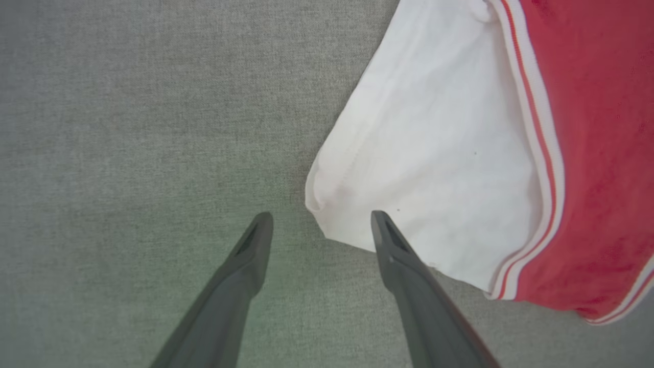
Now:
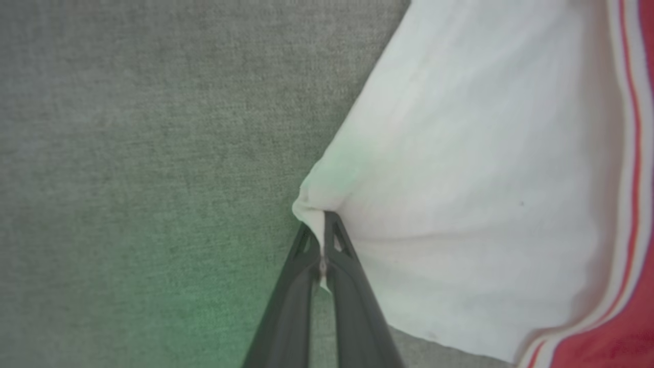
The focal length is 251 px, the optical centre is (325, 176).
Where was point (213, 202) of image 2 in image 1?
[250, 153]
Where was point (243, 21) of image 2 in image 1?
[277, 40]
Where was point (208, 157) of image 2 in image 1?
[250, 122]
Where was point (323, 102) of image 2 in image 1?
[326, 89]
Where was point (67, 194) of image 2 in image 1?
[148, 144]
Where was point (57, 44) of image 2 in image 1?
[157, 49]
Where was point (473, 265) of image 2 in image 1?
[439, 209]
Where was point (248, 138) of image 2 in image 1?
[277, 110]
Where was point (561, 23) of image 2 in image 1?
[485, 42]
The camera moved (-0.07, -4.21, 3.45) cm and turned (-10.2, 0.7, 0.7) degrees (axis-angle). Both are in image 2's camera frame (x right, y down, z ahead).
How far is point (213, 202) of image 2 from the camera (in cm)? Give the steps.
Same point in image 1: (250, 153)
Lens distortion: small
Without the rotation = (250, 153) rotated by (10.2, -0.7, -0.7) degrees = (244, 108)
Shift in y = 108 - 202 = -94 px
Pixels from centre = 108 - 176 = -68 px
Depth = (focal length × move down - pixels from centre × move ahead) / shift = (251 × (-4.21) - (-68) × 3.45) / (-94) = (-1056.71 - (-234.6)) / (-94) = -822.11 / (-94) = 8.7 cm
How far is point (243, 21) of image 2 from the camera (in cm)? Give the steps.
Same point in image 1: (277, 40)
Lens distortion: small
Without the rotation = (277, 40) rotated by (10.2, -0.7, -0.7) degrees = (265, -24)
Shift in y = -24 - 21 = -45 px
Pixels from centre = -24 - 176 = -200 px
Depth = (focal length × move down - pixels from centre × move ahead) / shift = (251 × (-4.21) - (-200) × 3.45) / (-45) = (-1056.71 - (-690)) / (-45) = -366.71 / (-45) = 8.1 cm
